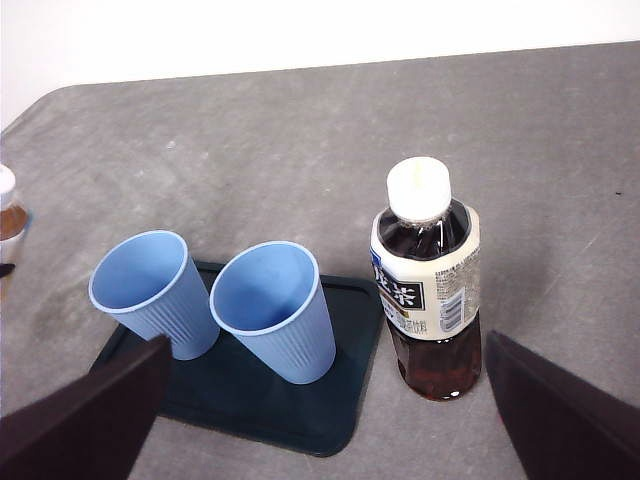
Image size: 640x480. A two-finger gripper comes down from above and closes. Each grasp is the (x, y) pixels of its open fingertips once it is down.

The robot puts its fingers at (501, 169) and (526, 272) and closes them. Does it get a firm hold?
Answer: No

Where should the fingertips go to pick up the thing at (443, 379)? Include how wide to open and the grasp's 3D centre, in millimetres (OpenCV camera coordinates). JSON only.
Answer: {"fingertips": [[350, 250], [484, 178]], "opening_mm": 86, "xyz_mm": [50, -13, 245]}

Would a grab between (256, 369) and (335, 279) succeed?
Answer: Yes

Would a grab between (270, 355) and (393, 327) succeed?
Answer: No

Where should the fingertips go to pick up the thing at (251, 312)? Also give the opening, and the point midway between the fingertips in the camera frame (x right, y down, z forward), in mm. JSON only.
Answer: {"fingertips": [[219, 337], [335, 315]], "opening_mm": 90, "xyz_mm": [-39, 66, 336]}

